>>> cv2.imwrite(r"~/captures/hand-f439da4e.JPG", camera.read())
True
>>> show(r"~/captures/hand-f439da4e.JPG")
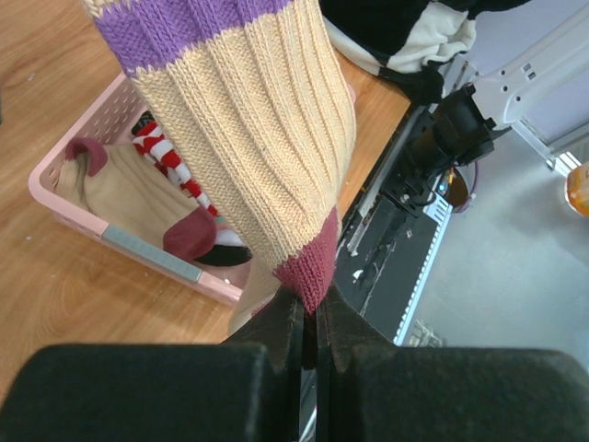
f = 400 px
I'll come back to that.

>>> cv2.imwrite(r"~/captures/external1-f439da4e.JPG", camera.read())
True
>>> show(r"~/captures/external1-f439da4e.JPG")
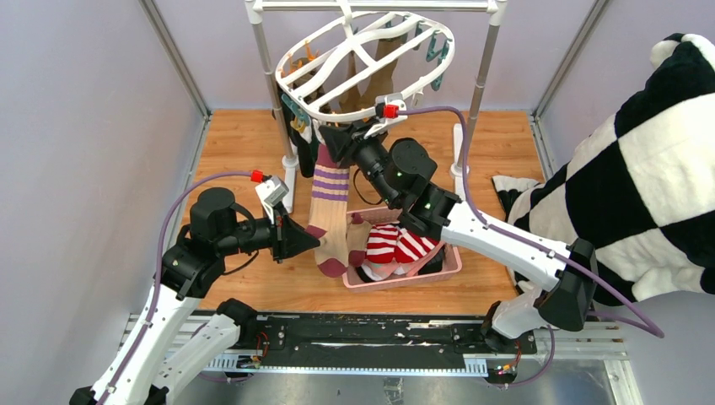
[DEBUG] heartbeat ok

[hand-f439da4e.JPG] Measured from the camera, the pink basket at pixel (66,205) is 302 millimeters away.
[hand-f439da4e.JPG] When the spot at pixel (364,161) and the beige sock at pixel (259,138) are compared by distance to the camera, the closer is the beige sock at pixel (259,138).
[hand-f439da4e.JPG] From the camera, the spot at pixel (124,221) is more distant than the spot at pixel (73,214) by 66 millimeters.
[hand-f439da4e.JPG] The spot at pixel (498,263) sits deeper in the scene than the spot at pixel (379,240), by 82 millimeters.
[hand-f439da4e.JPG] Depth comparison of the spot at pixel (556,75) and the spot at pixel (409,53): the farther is the spot at pixel (409,53).
